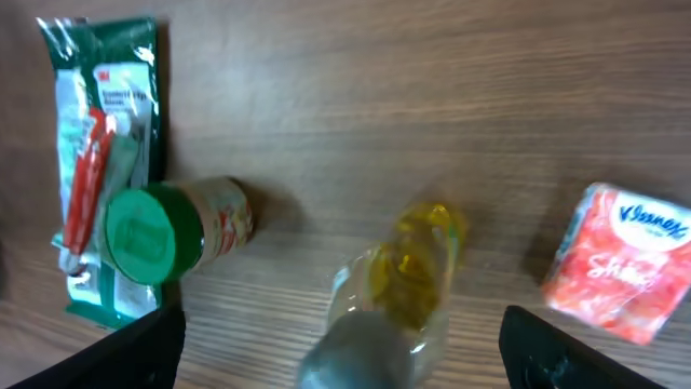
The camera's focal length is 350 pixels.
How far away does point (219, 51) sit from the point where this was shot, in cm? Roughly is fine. I'd say 28 cm.
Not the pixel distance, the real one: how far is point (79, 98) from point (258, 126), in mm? About 191 mm apart.
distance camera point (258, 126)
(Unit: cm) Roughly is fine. It's roughly 28 cm from the lens.
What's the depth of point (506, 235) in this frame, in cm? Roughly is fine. Roughly 22 cm.
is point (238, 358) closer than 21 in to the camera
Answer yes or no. yes
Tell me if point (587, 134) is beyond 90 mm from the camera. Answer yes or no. yes
